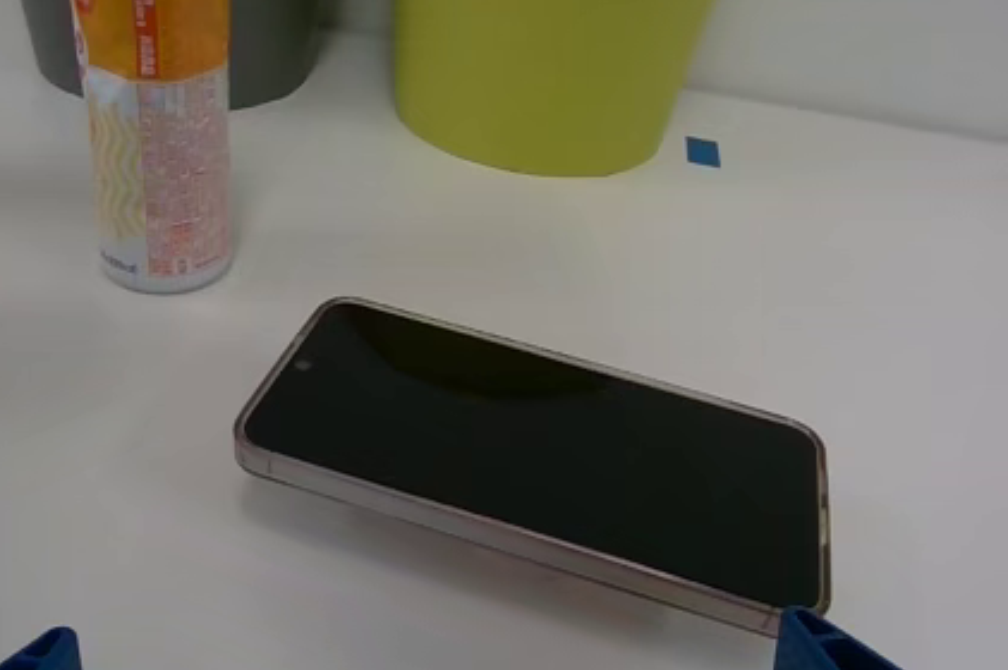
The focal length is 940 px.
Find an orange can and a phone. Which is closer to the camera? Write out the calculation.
Orange can: pixel (154, 96), depth ≈ 31.6 cm
Phone: pixel (542, 448), depth ≈ 26.7 cm
Comparison: 26.7 < 31.6
Closer: phone
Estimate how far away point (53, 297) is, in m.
0.359
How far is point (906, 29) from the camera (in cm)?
58.8
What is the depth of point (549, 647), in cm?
26.0
